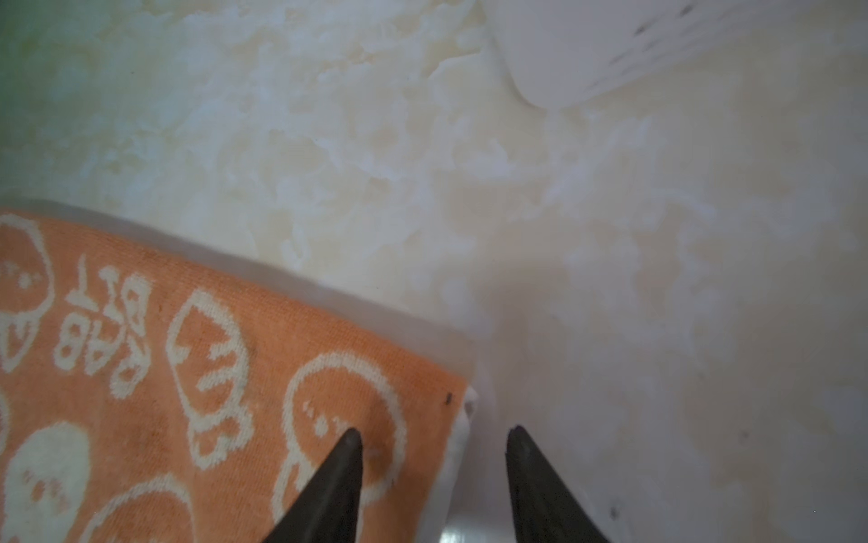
<question>How far away along the pointing direction is the orange towel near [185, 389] from the gripper fingertips?</question>
<answer>26 millimeters</answer>
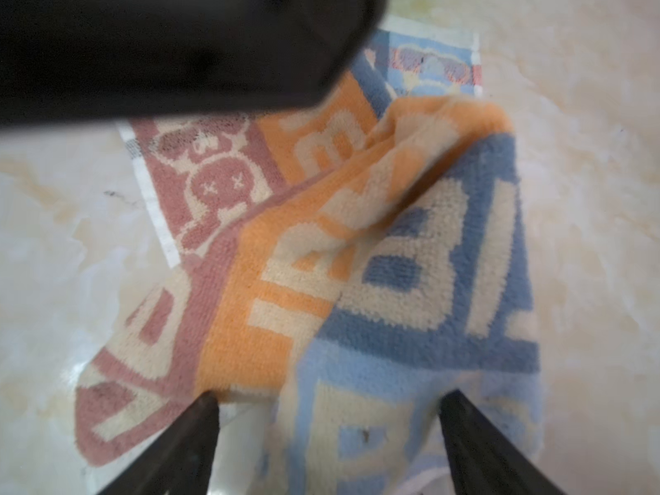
<question>How far away along the pointing direction is the towel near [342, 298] from the gripper fingertips?</question>
<answer>8 millimeters</answer>
